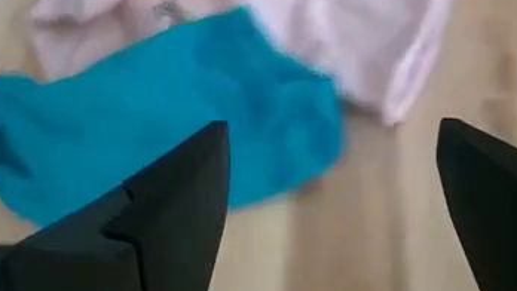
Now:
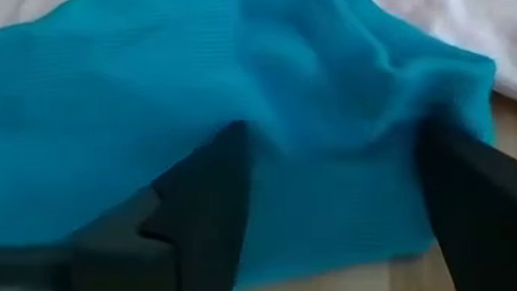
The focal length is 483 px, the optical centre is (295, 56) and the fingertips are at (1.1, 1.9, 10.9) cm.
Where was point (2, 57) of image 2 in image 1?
[64, 96]
